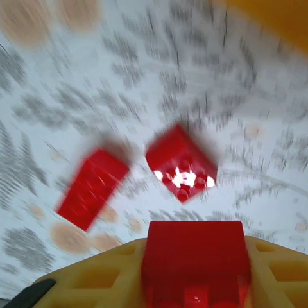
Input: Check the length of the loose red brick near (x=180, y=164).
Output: 0.052 m end to end.
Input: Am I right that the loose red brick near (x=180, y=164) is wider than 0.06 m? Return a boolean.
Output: False
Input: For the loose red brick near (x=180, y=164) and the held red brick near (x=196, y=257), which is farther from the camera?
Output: Probably the loose red brick.
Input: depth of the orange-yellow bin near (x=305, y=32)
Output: Roughly 0.114 m from the viewpoint.
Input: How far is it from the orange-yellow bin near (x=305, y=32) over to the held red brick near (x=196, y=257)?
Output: ~0.107 m
